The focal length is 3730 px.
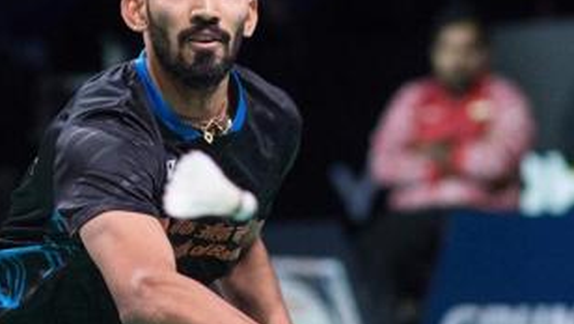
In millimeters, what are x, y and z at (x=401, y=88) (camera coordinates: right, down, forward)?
(654, -420, 21308)

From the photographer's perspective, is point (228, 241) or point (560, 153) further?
point (560, 153)

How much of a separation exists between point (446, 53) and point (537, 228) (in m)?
1.02

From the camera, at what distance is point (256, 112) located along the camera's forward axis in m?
8.17

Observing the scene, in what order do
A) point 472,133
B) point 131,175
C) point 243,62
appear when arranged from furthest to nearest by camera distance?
point 243,62, point 472,133, point 131,175

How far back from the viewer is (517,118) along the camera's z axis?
17.5 metres

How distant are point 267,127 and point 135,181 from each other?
0.90 metres

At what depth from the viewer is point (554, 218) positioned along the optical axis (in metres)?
17.0

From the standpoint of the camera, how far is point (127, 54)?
21615 millimetres

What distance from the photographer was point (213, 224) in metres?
7.87

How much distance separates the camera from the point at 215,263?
8.19 meters

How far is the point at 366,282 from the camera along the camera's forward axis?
18210mm

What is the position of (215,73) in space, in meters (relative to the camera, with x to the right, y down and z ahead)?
(-0.15, -0.18, 7.66)

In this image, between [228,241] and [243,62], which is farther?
[243,62]

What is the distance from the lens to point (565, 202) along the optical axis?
1957 centimetres

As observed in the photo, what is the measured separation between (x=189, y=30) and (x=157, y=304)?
82 centimetres

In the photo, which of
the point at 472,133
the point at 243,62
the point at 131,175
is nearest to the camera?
the point at 131,175

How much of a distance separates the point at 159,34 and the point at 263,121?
1.84 ft

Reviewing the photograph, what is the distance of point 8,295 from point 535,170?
39.1 feet

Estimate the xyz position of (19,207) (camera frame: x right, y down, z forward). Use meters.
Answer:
(-0.58, 0.10, 8.11)

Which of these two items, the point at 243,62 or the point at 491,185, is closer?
the point at 491,185

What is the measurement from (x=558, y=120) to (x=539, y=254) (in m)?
3.15

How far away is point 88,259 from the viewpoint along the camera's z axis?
7.90m
